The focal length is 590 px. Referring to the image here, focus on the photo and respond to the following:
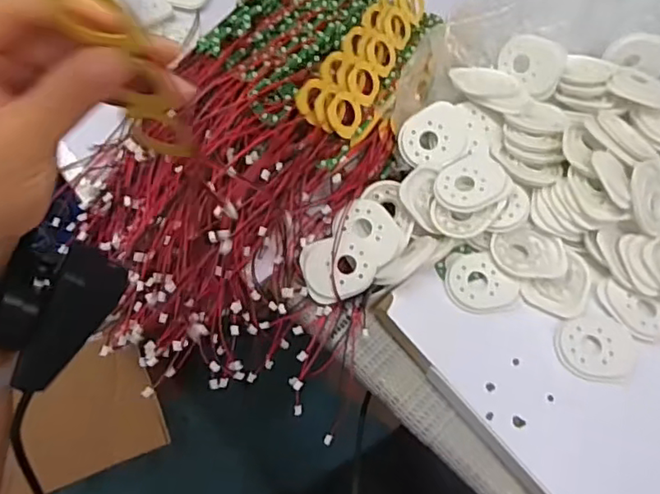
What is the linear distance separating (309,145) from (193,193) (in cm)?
9.7

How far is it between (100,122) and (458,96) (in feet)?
1.029

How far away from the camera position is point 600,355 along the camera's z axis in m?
0.428

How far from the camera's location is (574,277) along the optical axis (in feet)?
1.508

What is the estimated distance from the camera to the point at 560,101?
1.691 feet

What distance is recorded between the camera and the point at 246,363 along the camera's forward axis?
46.9cm

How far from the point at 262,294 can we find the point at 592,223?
26.2cm

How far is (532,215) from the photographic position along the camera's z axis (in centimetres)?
47.0

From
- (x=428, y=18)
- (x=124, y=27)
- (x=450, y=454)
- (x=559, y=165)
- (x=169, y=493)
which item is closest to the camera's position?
(x=124, y=27)

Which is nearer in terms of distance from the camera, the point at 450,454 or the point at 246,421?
the point at 450,454

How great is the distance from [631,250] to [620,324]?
57 mm

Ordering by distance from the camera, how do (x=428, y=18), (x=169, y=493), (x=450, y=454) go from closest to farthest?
(x=450, y=454) < (x=428, y=18) < (x=169, y=493)

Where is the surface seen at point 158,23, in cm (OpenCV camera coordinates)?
(-16.7, -21.8, 56.9)

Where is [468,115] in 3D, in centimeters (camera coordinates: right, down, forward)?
(11.9, -11.3, 50.3)

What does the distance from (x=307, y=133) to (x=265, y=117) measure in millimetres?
35

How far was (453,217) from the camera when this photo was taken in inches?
18.55

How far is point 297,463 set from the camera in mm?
1095

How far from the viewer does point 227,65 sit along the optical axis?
0.472 meters

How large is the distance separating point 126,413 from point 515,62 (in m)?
0.645

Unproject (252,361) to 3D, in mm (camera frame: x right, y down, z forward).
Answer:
(-62, 92, 470)

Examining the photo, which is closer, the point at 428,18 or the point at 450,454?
the point at 450,454

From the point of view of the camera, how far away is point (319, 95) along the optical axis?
46.4cm

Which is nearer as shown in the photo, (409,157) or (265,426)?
(409,157)
